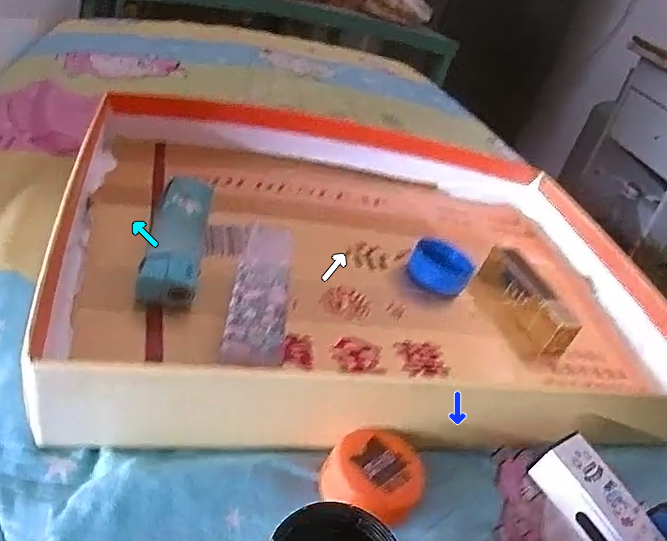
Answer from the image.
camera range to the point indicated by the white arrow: 273 millimeters
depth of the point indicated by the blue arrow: 182 millimeters
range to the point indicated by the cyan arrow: 250 millimeters
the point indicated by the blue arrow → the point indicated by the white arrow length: 113 millimeters
